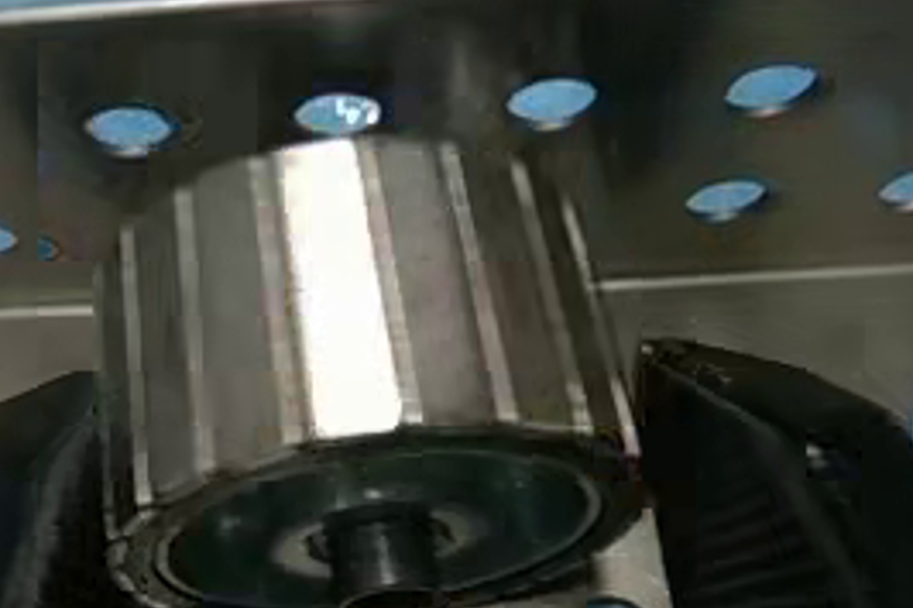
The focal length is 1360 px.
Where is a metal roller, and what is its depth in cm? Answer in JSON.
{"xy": [368, 420], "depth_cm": 8.4}
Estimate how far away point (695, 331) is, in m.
0.120
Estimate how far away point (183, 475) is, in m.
0.087
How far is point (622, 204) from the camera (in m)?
0.114
